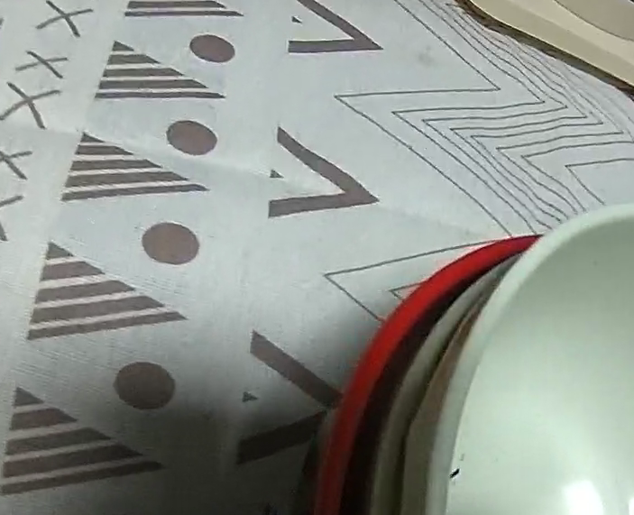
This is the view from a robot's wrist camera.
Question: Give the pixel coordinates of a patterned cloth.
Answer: (193, 138)

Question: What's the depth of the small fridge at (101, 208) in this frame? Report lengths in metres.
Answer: I can't spot any small fridge.

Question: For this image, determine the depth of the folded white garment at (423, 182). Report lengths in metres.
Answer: I can't tell, because I don't see any folded white garment.

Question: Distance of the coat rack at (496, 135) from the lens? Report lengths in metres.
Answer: I don't see the coat rack anywhere in the frame.

